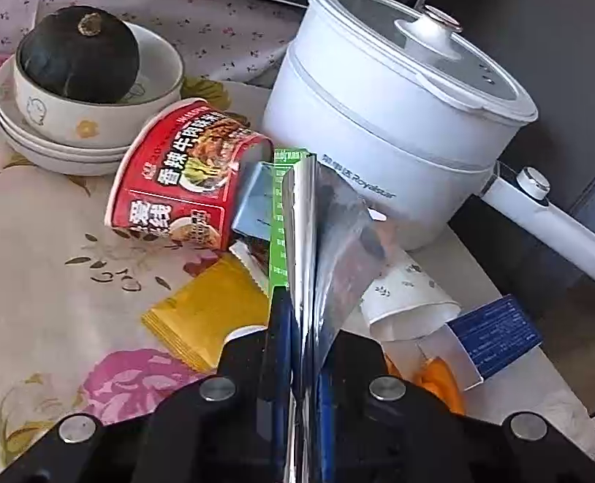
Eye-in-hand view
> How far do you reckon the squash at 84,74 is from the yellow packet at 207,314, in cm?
19.9
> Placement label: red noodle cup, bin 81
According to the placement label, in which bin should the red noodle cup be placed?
The red noodle cup should be placed in bin 81.
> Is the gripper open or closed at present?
The gripper is closed around a shiny, silvery item.
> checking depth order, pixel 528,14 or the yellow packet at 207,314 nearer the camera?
yellow packet at 207,314
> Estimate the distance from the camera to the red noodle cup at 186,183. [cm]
29.6
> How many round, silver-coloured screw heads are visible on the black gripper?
Four screw heads
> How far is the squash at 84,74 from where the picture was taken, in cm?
29.5
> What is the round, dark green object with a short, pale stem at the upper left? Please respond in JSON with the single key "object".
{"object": "squash"}
